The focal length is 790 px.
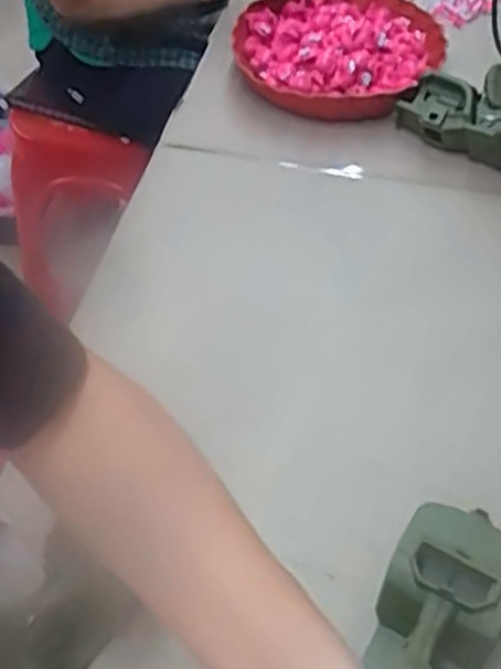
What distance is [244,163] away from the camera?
0.87 m

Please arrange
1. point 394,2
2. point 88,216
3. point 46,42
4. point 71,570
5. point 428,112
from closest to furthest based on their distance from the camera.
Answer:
point 71,570, point 428,112, point 394,2, point 46,42, point 88,216

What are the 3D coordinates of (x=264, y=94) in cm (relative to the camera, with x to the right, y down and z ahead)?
(1.5, -26.8, 87.5)

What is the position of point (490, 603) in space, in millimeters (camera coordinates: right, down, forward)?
(149, 166, 492)

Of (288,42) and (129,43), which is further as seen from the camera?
(129,43)

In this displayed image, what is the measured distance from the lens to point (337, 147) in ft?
2.79

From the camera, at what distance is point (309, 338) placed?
91.4cm

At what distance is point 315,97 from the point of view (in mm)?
834

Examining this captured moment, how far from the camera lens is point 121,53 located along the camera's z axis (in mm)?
1123

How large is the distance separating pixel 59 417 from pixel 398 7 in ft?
2.55

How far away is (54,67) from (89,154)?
14.4 centimetres

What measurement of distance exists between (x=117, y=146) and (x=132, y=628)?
0.87m

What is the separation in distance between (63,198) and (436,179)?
0.75m

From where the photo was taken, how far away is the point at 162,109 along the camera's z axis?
1166 mm

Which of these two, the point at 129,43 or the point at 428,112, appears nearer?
the point at 428,112

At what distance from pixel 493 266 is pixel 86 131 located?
2.442 feet

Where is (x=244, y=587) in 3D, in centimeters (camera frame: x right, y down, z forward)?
(-0.3, 11.4, 36.4)

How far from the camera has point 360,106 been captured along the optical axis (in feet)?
2.75

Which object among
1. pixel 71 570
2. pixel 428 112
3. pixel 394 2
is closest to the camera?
pixel 71 570

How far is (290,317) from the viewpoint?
0.91m

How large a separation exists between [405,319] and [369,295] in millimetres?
52

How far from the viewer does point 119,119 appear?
3.950 ft

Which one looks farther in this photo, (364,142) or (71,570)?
(364,142)
